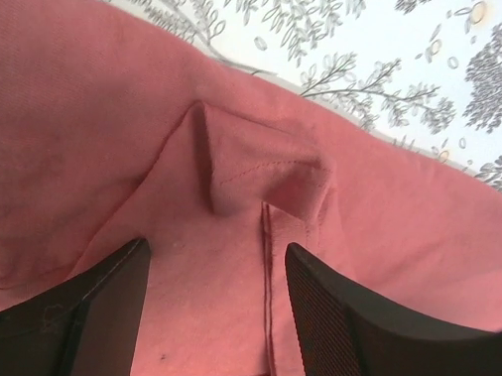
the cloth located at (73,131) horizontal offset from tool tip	0.042 m to the left
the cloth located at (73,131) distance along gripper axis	0.010 m
